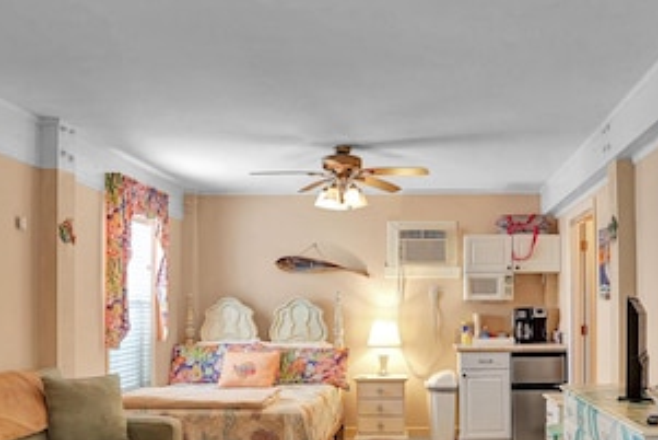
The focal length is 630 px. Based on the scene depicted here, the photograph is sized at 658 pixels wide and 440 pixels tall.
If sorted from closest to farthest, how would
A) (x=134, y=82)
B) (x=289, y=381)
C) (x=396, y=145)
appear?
(x=134, y=82) < (x=396, y=145) < (x=289, y=381)

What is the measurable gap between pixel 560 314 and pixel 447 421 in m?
1.57

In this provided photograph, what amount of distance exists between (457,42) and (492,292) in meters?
3.68

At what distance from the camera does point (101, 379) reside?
13.7 feet

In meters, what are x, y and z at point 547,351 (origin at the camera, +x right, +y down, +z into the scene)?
(2.07, 1.24, 5.62)

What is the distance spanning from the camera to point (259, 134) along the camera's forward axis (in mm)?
4725

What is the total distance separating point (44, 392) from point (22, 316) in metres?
0.65

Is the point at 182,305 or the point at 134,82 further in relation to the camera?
the point at 182,305

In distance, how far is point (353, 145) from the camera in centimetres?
486

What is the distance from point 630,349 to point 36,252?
386 cm

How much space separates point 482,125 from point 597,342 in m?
2.03

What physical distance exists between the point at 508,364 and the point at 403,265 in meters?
1.49

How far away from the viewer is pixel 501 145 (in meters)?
4.76

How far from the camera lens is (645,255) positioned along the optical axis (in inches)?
144

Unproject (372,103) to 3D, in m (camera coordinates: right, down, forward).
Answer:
(0.29, -0.68, 3.96)

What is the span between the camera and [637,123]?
3.43m

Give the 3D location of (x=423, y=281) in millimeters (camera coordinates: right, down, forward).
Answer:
(995, 645, 6460)

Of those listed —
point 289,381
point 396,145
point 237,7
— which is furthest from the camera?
point 289,381

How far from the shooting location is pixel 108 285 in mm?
5391

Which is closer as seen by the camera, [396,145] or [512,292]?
[396,145]

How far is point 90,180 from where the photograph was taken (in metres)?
5.27

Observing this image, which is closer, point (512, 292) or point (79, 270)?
point (79, 270)

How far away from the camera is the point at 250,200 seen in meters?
6.85
